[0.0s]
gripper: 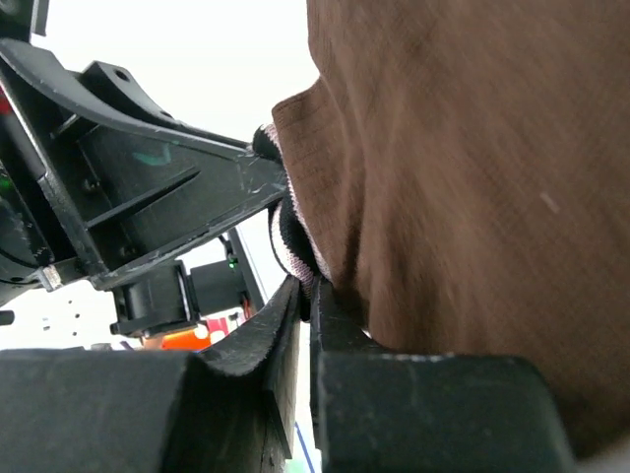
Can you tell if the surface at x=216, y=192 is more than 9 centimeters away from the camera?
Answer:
Yes
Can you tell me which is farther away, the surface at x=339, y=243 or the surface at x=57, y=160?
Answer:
surface at x=57, y=160
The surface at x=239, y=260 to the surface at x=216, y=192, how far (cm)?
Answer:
31.9
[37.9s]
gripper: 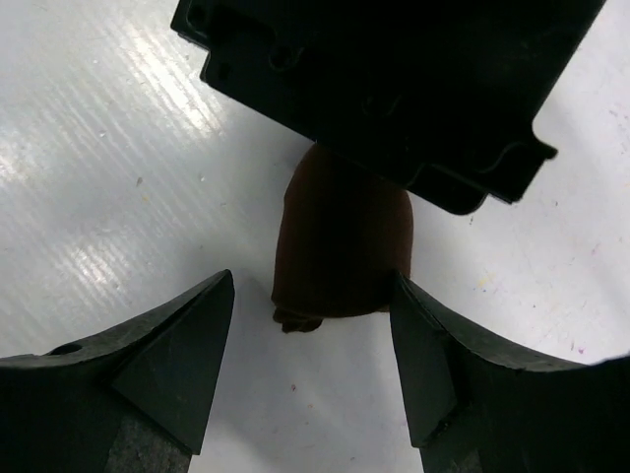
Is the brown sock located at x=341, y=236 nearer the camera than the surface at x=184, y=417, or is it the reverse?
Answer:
surface at x=184, y=417
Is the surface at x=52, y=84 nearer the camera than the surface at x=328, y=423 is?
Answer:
Yes
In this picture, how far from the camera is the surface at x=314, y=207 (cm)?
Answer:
14.0
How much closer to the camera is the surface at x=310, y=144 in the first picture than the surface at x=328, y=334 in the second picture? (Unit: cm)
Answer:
4.6
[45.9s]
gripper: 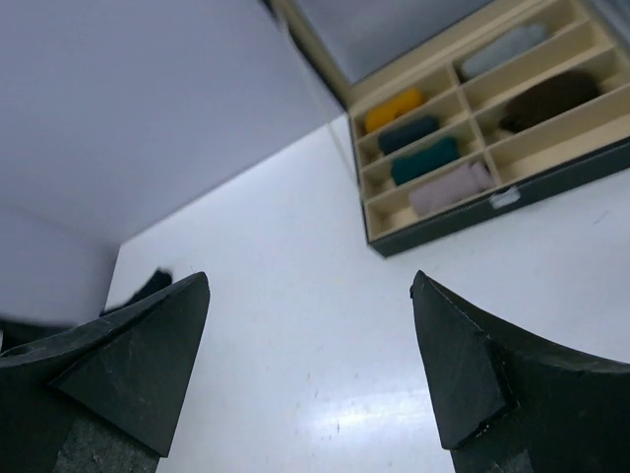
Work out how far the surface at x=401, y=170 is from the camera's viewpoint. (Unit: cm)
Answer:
52.3
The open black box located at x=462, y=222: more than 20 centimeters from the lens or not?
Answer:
Yes
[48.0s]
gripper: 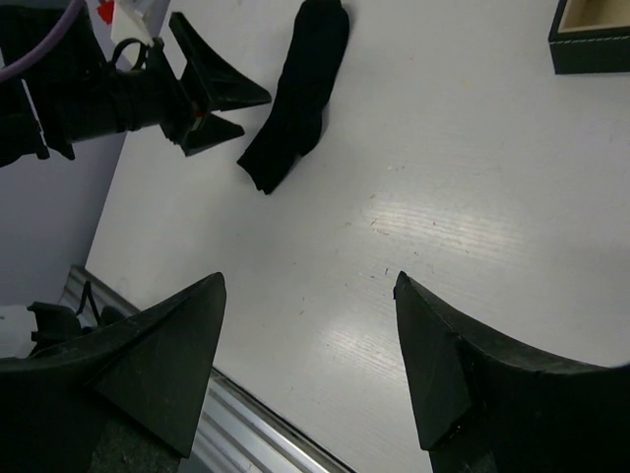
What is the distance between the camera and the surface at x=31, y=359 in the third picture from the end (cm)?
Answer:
6.8
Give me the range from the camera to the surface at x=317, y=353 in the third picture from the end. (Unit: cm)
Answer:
17.1
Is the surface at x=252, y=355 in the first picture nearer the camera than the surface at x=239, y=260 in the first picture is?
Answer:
Yes
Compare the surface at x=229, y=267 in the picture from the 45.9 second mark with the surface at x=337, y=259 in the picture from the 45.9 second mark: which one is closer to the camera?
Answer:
surface at x=337, y=259 in the picture from the 45.9 second mark
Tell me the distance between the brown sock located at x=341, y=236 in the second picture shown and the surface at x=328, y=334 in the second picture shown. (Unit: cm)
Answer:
5.4
